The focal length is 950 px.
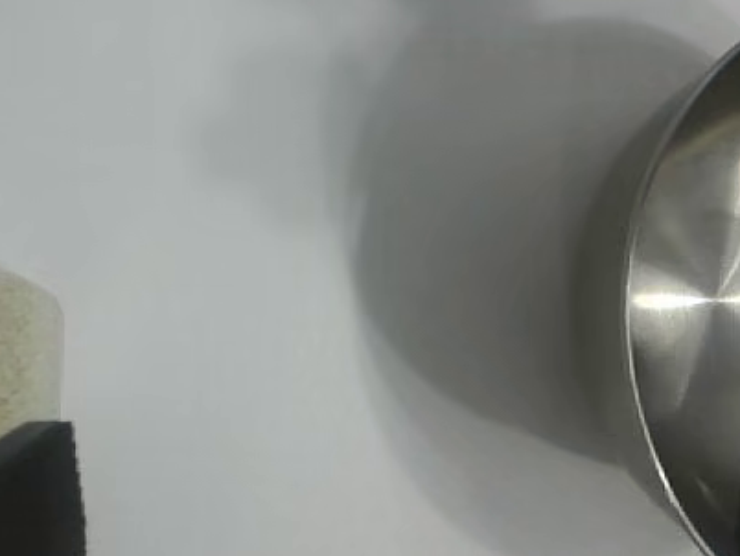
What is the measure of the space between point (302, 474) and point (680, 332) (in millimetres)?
163

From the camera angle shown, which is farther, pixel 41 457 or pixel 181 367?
pixel 181 367

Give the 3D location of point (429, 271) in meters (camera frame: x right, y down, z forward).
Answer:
(0.023, -0.003, 0.368)

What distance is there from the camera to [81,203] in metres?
0.33

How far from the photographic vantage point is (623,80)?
0.40m

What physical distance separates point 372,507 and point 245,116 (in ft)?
0.50

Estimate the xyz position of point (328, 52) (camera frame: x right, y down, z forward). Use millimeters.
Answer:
(-15, -84, 355)

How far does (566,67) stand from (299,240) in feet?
0.44

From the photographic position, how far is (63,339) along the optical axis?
0.33 m

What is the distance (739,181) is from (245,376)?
0.21m

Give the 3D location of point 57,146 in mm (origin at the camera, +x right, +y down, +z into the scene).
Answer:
(-104, -44, 326)

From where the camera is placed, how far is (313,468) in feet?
1.16

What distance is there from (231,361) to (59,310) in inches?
2.36

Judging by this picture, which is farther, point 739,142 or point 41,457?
point 739,142

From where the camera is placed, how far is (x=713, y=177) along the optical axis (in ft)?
1.24

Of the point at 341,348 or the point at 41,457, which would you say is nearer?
the point at 41,457

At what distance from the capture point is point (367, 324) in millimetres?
360

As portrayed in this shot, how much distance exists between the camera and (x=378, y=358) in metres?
0.36

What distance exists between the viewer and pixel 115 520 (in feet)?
1.09

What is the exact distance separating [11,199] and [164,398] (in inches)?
3.29

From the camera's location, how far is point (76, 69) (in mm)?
328
